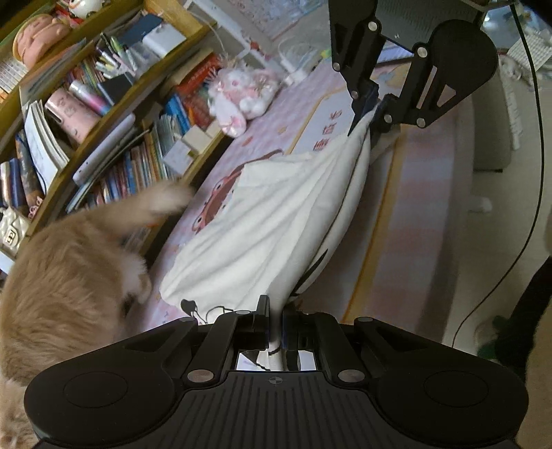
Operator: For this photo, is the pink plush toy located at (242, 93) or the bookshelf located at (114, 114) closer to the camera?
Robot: The bookshelf is in front.
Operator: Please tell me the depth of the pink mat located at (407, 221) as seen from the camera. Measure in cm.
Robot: It's about 19.3 cm away.
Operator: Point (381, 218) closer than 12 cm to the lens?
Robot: nope
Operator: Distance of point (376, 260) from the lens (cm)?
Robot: That's 19.5 cm.
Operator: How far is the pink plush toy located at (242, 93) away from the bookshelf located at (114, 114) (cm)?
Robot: It comes to 33.7 cm.
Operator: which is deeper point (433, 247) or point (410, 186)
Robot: point (410, 186)
